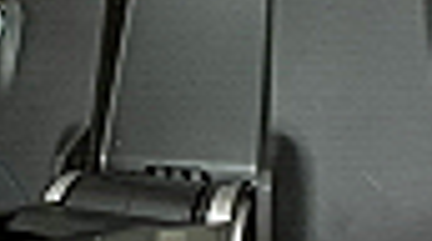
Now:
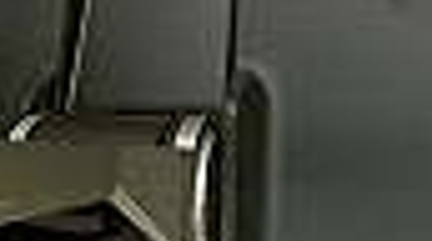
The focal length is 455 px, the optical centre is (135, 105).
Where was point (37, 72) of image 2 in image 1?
[72, 128]
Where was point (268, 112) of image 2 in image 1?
[303, 179]
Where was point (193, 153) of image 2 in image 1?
[228, 223]
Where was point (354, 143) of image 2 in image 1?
[392, 214]
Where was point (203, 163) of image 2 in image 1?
[238, 233]
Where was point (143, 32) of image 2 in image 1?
[175, 88]
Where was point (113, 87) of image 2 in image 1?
[145, 142]
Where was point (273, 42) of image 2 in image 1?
[308, 108]
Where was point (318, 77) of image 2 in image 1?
[355, 145]
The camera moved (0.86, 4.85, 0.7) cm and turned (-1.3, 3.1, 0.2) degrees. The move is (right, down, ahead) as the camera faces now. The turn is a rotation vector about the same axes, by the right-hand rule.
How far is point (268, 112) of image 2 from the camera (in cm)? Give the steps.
Match in image 1: (303, 179)
Lens distortion: small
With the camera's turn undone = (303, 179) rotated by (1.3, -3.1, -0.2) degrees = (275, 167)
Shift in y = 167 - 112 = 55 px
Pixels from centre = 167 - 105 = 62 px
Depth = (focal length × move down - pixels from centre × move ahead) / shift = (455 × 4.85 - 62 × 0.7) / 55 = (2206.75 - 43.4) / 55 = 2163.35 / 55 = 39.3 cm
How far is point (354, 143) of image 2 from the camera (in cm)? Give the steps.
Match in image 1: (392, 214)
Lens distortion: small
With the camera's turn undone = (392, 214) rotated by (1.3, -3.1, -0.2) degrees = (360, 199)
Shift in y = 199 - 143 = 56 px
Pixels from centre = 199 - 105 = 94 px
Depth = (focal length × move down - pixels from centre × move ahead) / shift = (455 × 4.85 - 94 × 0.7) / 56 = (2206.75 - 65.8) / 56 = 2140.95 / 56 = 38.2 cm
